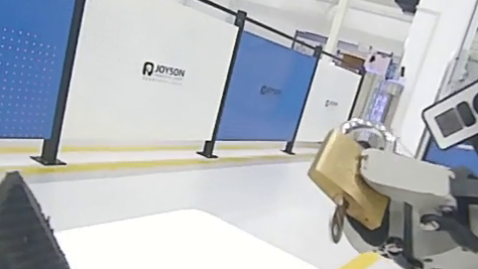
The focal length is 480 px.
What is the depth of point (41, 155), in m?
2.557
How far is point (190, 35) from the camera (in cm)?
320.5
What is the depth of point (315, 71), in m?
4.878
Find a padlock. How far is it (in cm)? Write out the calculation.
Position in the image: (346, 178)
Endpoints: (322, 148), (386, 212)
Span in pixels = sqrt((386 - 322)^2 + (212 - 148)^2) = 91 px
Actual span: about 4.7 cm
Distance from the camera = focal length * actual span / span in pixels = 480 * 4.7 / 91 = 24.8 cm
